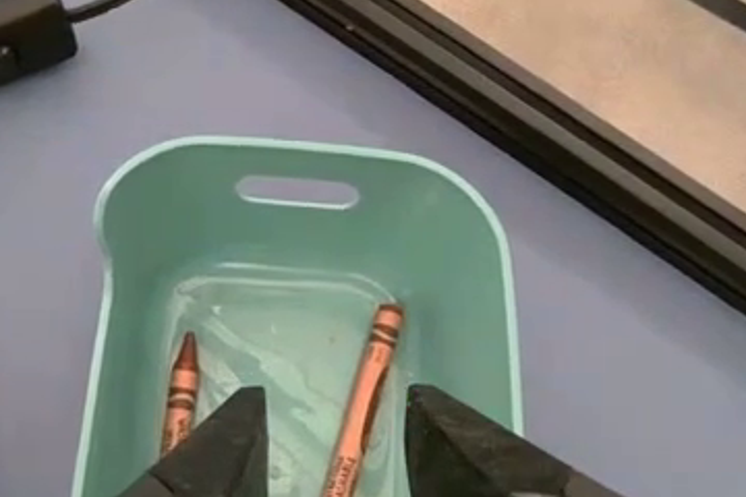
**Euclidean distance, fingertips → the teal tray at (305, 232)? Reply in plain English.**
The gap is 10.7 cm.

